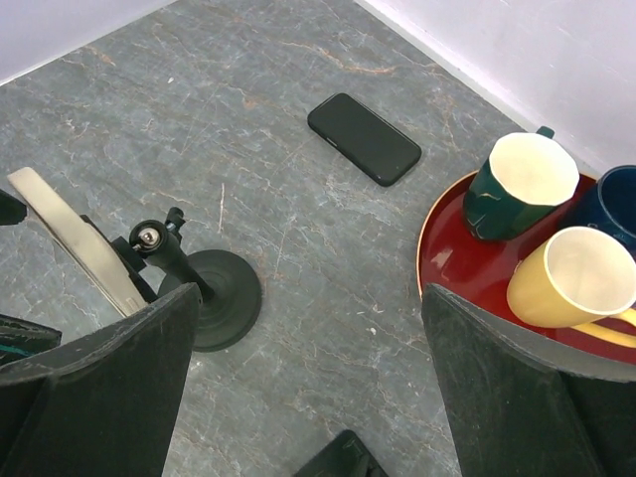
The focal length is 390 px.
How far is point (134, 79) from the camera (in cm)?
56.4
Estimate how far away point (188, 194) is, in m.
0.48
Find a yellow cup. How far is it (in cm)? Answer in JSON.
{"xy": [574, 282], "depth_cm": 33.6}
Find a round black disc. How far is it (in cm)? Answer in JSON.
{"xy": [229, 315], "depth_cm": 40.8}
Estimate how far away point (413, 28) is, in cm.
60.9
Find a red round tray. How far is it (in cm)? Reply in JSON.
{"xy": [475, 268], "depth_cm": 44.3}
